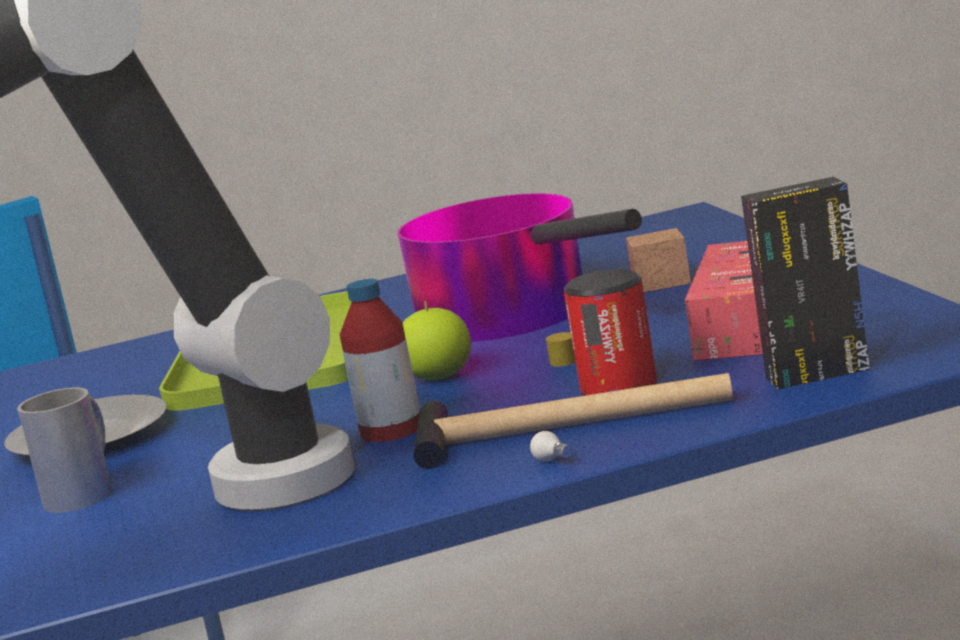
Question: From the camera, how far is the pot near (503, 265)? Tell me briefly.
Answer: Depth: 1.90 meters.

Question: Who is nearer to the camera, the point at (77, 228) or the bottle near (378, 366)? Tell me briefly.
Answer: The bottle near (378, 366) is closer.

Question: How much distance separates the camera from the box near (806, 282)? Tell me briefly.
Answer: That's 1.59 meters.

